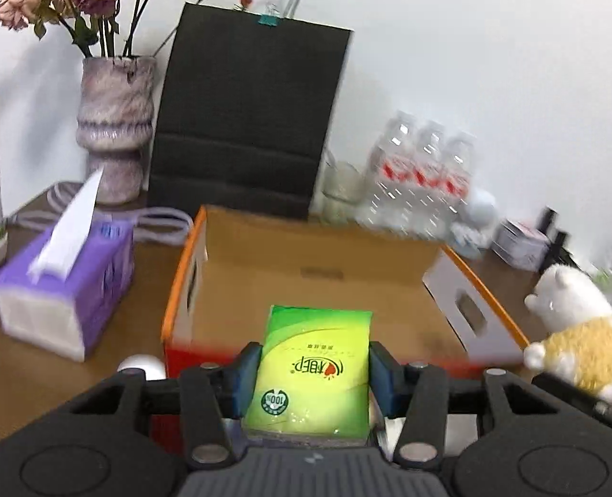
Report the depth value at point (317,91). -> 0.462 m.
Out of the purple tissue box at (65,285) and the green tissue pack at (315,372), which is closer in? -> The green tissue pack.
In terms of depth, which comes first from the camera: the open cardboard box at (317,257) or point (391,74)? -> The open cardboard box at (317,257).
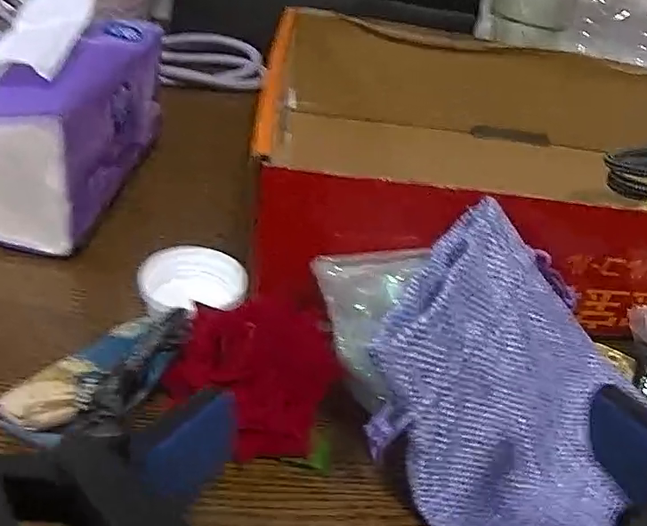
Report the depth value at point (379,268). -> 0.204 m.
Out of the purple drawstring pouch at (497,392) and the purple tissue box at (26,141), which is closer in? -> The purple drawstring pouch.
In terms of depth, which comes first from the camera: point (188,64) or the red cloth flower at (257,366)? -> The red cloth flower at (257,366).
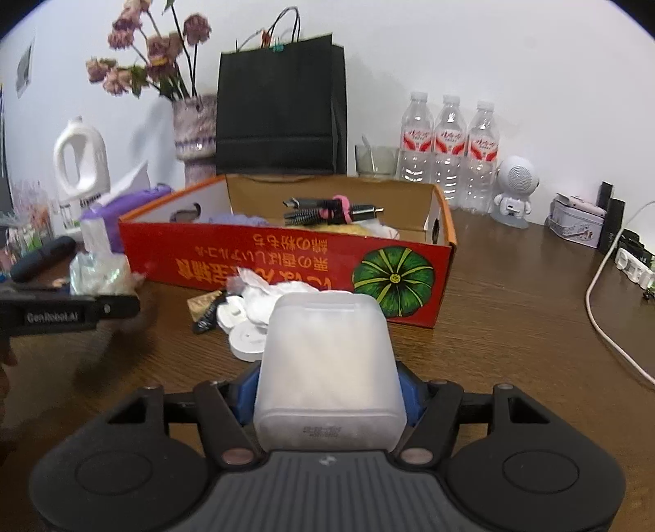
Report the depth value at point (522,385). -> 0.172 m.
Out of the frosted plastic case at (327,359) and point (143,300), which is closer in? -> The frosted plastic case at (327,359).
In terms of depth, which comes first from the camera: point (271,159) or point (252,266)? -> Point (252,266).
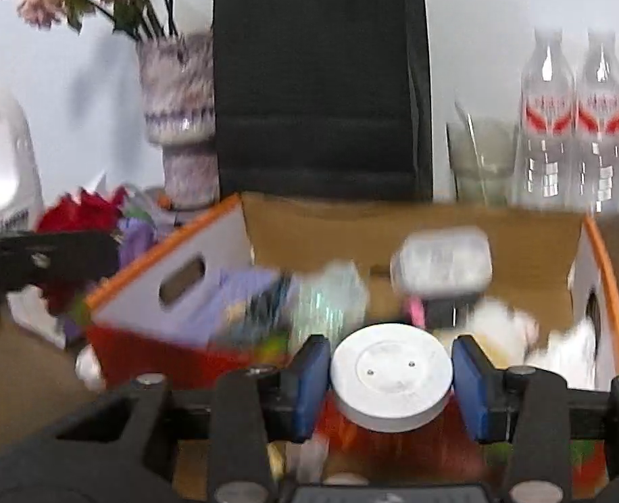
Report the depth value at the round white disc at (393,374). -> 0.123 m.
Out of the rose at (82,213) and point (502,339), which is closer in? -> The rose at (82,213).
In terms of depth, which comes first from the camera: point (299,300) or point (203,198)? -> Point (299,300).
